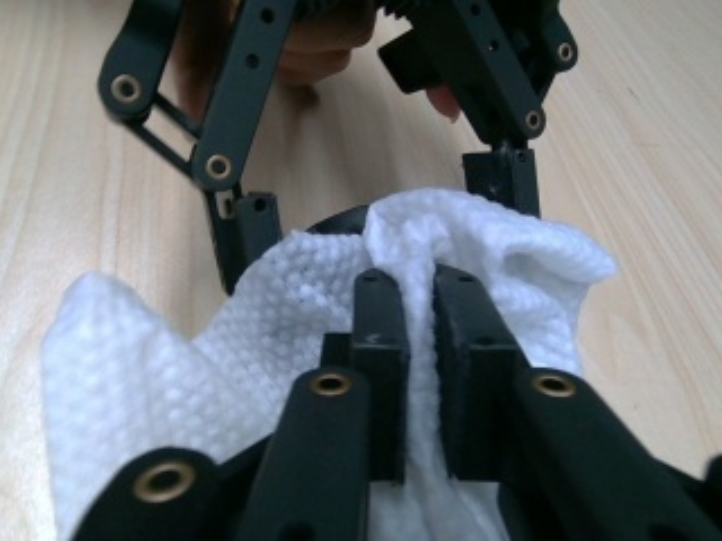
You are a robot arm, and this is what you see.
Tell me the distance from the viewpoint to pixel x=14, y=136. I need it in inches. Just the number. 6.0
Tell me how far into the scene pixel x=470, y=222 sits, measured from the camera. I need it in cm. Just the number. 9.0
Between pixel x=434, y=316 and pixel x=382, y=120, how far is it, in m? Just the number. 0.139
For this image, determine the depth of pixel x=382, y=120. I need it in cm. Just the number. 20.6
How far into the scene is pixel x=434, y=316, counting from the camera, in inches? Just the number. 3.4
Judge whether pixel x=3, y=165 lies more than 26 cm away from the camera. No.
